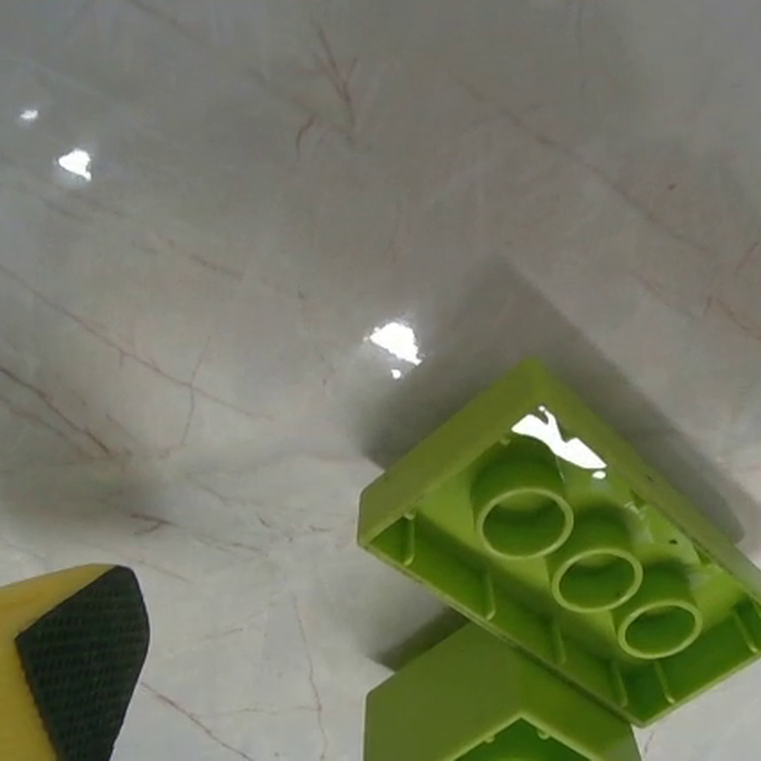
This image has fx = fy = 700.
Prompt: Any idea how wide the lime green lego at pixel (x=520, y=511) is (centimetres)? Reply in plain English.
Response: To grasp the lime green lego at pixel (x=520, y=511), the gripper must open about 3.3 centimetres.

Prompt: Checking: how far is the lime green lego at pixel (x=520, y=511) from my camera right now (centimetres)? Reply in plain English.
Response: In camera coordinates, the lime green lego at pixel (x=520, y=511) has a depth of 9.5 centimetres.

